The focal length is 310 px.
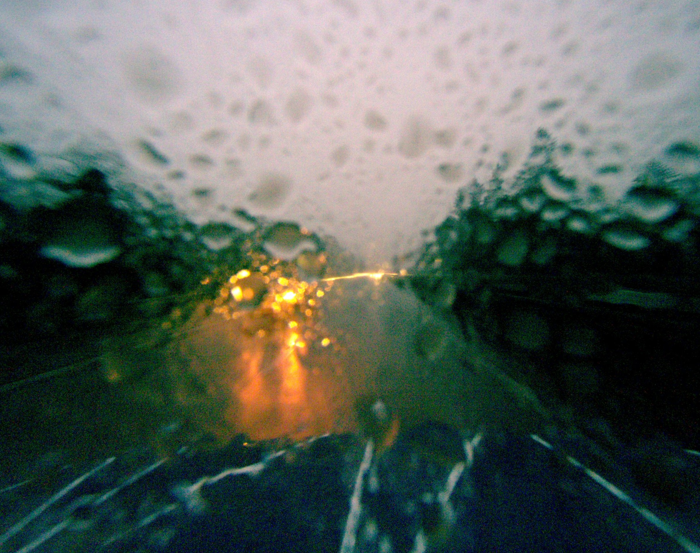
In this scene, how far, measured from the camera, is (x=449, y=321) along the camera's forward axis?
994 cm

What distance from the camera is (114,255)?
3639cm

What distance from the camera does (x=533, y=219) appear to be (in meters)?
53.6

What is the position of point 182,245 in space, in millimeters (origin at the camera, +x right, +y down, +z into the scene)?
(-26643, -5023, 53094)

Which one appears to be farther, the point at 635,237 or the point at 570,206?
the point at 570,206

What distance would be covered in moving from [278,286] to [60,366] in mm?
7557

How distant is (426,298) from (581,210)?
50202mm

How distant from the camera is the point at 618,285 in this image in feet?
76.0

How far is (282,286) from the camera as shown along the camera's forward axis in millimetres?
13681

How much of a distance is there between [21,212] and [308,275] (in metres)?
47.3

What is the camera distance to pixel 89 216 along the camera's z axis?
117 ft

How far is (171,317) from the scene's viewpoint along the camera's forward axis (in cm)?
1459

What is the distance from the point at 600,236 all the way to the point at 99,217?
65.5 meters

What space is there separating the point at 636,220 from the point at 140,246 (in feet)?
197

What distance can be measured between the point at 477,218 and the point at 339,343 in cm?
7956

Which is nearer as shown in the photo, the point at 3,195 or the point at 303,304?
the point at 303,304

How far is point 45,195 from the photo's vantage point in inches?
1126

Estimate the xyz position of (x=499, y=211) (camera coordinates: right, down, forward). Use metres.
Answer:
(37.39, -15.97, 75.13)

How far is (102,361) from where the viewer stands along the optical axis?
7.08m

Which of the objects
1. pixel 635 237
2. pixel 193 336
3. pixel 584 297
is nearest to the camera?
pixel 584 297

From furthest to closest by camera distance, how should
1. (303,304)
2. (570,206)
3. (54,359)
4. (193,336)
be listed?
(570,206)
(303,304)
(193,336)
(54,359)

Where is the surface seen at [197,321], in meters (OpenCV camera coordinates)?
(-5.90, 1.78, 12.89)

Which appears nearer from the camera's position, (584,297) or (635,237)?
(584,297)
